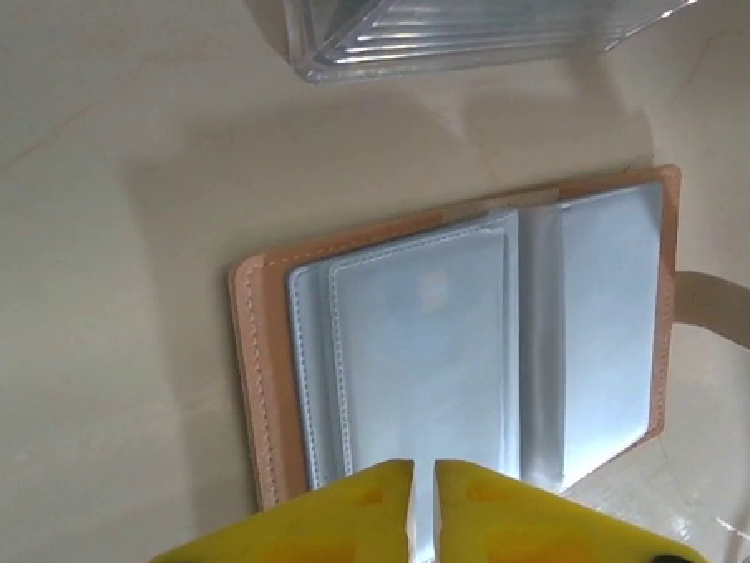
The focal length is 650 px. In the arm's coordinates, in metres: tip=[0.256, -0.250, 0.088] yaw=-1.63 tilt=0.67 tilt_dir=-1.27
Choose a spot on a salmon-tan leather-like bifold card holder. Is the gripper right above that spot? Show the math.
Salmon-tan leather-like bifold card holder: pixel (491, 332)
Going straight down, the gripper lands at: (245, 354)
Offset right in the image ≈ 0.068 m
Offset up in the image ≈ -0.008 m (as if seen from straight overhead; perspective puts the point's pixel above the landing spot)
Image right, in the arm's axes = (cos(yaw), sin(yaw)) = (cos(-1.63), sin(-1.63)) = (-0.059, -0.998)
Image up, in the arm's axes = (-sin(yaw), cos(yaw)) = (0.998, -0.059)
Move = offset right × image right + offset up × image up = 0.068 × (-0.059, -0.998) + (-0.008) × (0.998, -0.059) = (-0.012, -0.067) m
Target = tip + move = (0.256, -0.250) + (-0.012, -0.067) = (0.244, -0.317) m
Distance to move = √((-0.012)² + (-0.067)²) = 0.068 m
Lined up (within 0.02 m)? 0.068 ≥ 0.02, so no
